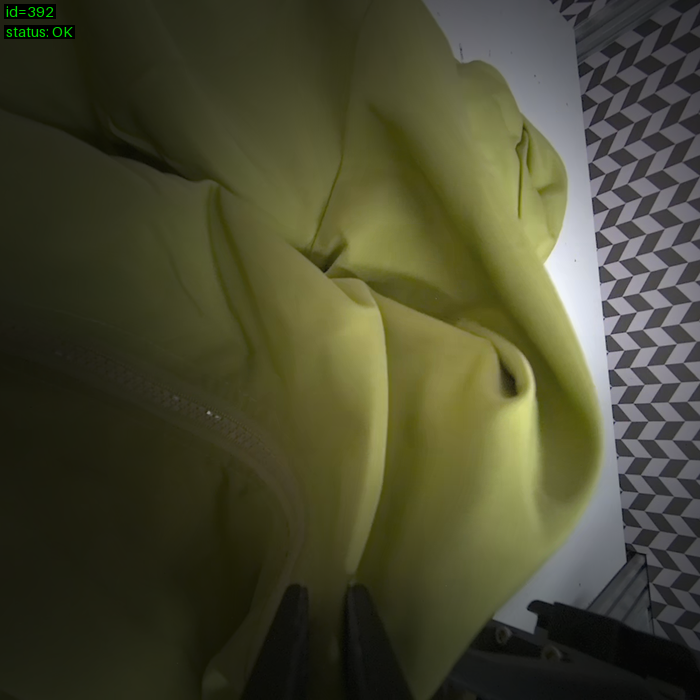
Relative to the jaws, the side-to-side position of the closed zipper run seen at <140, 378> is 5.5cm to the left.
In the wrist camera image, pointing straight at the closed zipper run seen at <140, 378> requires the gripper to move up.
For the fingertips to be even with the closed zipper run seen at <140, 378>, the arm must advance 5.3cm.
